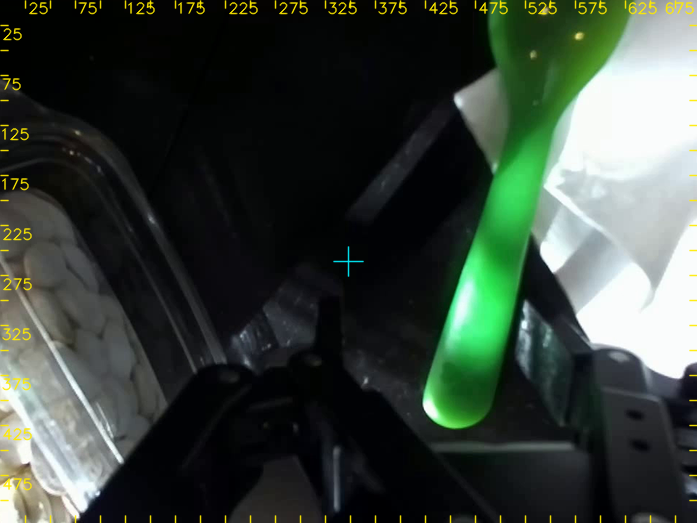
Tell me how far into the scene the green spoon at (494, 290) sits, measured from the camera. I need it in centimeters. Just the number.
15.5
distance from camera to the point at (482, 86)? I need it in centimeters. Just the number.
14.2
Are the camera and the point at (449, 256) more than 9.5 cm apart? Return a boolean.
True
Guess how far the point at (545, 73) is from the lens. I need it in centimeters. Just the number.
12.8
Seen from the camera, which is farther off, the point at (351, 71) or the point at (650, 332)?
point at (650, 332)
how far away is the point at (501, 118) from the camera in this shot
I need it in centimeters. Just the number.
14.5
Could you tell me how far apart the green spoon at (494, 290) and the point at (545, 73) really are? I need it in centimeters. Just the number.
6.0
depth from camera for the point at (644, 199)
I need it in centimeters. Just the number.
15.2
